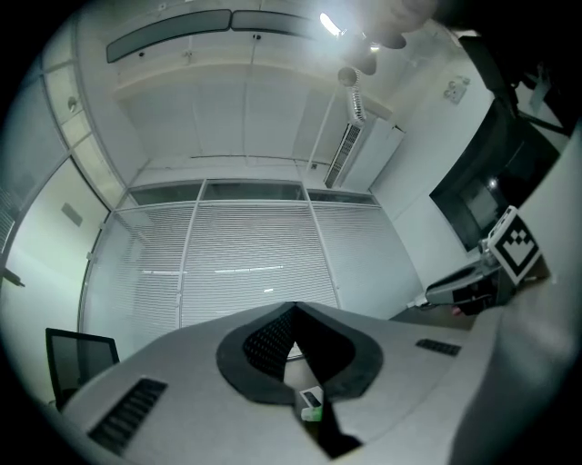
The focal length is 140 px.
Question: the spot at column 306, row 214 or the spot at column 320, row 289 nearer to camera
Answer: The spot at column 320, row 289.

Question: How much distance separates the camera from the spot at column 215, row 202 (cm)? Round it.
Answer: ~134 cm.

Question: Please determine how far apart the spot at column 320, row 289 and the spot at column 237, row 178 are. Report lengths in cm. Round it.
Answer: ~160 cm.

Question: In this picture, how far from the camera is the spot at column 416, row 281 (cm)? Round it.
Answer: ~137 cm.

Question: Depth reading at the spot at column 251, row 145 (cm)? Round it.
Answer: ~184 cm.

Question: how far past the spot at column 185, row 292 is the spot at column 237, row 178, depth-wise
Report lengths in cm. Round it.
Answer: ~77 cm.

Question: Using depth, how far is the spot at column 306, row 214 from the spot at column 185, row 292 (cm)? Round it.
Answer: ~138 cm.

